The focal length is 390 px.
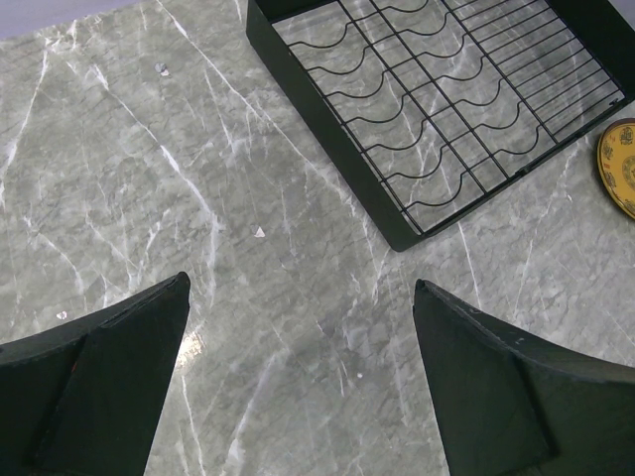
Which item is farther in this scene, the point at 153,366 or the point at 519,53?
the point at 519,53

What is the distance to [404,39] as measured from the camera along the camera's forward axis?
1.472 feet

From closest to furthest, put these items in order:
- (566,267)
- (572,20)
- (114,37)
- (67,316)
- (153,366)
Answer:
(153,366) → (67,316) → (114,37) → (566,267) → (572,20)

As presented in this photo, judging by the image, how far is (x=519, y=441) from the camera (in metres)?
0.072

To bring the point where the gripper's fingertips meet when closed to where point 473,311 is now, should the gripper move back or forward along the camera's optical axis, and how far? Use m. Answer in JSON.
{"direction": "back", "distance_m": 0.041}

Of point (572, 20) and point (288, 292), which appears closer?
point (288, 292)

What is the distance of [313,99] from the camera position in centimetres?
35.0

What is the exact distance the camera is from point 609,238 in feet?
1.476

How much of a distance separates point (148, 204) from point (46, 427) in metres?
0.309

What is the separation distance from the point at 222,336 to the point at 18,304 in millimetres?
165

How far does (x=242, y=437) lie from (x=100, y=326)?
26.4 centimetres

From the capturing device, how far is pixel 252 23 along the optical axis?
0.375 metres

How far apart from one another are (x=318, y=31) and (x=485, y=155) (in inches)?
9.12

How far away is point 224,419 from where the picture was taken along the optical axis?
318 millimetres

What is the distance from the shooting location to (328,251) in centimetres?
37.7

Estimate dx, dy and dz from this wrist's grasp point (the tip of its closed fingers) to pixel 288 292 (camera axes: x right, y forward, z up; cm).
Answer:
(-2.0, 20.9, -3.0)

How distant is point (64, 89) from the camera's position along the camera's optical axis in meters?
0.370

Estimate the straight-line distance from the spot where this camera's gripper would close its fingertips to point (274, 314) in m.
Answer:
0.209

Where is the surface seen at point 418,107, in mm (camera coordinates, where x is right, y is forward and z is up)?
(113, 428, 147)

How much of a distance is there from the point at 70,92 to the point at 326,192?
0.871 feet

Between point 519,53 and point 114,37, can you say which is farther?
point 519,53

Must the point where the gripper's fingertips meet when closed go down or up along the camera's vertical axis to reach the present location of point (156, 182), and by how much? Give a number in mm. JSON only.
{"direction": "up", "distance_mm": 72}

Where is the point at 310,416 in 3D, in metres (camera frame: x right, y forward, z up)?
(-0.005, 0.332, -0.151)

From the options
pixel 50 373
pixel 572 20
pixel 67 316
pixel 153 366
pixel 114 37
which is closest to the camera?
pixel 50 373

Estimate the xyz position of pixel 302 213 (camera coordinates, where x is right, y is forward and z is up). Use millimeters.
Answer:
(-14, 382, 26)

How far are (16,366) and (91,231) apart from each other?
311 mm

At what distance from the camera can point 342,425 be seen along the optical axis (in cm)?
33.5
